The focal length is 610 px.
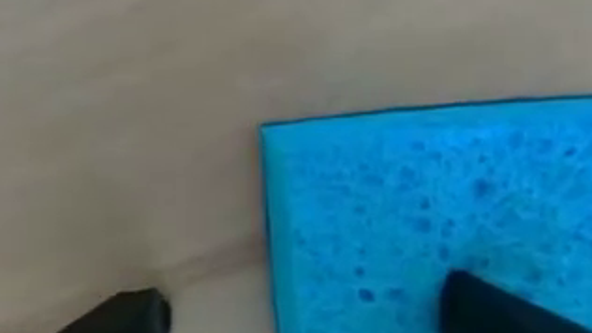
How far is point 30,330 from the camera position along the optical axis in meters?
0.09

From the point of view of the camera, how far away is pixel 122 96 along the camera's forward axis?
8.3 cm

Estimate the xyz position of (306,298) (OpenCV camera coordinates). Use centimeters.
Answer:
(0.1, 2.0, 9.0)

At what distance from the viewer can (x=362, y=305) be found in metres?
0.09

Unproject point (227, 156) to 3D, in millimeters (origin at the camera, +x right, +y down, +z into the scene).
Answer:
(-10, -1, 88)

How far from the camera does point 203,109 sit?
0.281ft

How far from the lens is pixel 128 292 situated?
9.2 cm

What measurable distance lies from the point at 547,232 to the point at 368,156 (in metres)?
0.03

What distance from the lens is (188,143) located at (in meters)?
0.09

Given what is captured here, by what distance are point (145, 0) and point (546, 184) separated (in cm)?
6.2

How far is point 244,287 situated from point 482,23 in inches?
2.04

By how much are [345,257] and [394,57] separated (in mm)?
29

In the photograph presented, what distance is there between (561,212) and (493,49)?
0.03m

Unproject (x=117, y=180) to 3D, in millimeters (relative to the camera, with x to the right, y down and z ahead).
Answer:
(-26, 2, 86)

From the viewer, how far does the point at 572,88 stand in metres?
0.10

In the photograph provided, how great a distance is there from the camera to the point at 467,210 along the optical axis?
0.09 m

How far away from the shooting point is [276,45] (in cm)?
8.5

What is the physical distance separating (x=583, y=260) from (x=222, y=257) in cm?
5.5
